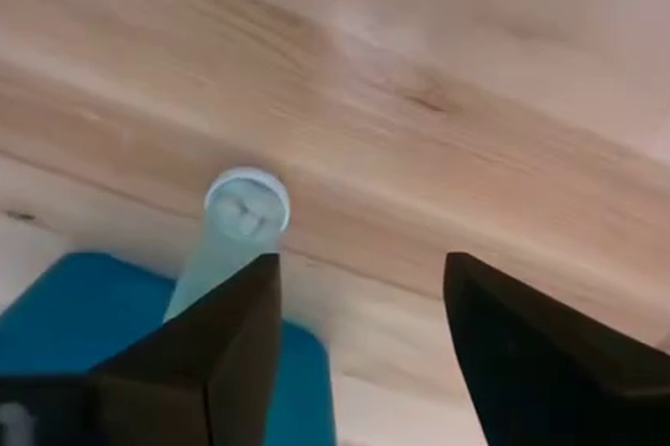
Q: To get my fingers lined up with the pale translucent pill bottle at pixel (x=232, y=221), which way and how far do I move sideways?
A) right 39 millimeters
B) left 39 millimeters
A: B) left 39 millimeters
Q: Check whether the teal rectangular plastic basket at pixel (x=66, y=319) lies right of the TCP.
A) Yes
B) No
A: B) No
Q: What is the depth gap between the gripper fingertips and the pale translucent pill bottle at pixel (x=232, y=221), along the approach direction only?
A) 13 millimeters
B) 35 millimeters
C) 21 millimeters
D) 57 millimeters
A: D) 57 millimeters
Q: Along the gripper's forward direction, how far do the fingertips have left to the teal rectangular plastic basket at pixel (x=66, y=319)?
A) 37 millimeters
B) 64 millimeters
A: A) 37 millimeters
Q: How much up or down, in end-effector terms, separates the jaws' aim from the teal rectangular plastic basket at pixel (x=66, y=319)?
A) down 36 millimeters
B) up 36 millimeters
A: A) down 36 millimeters
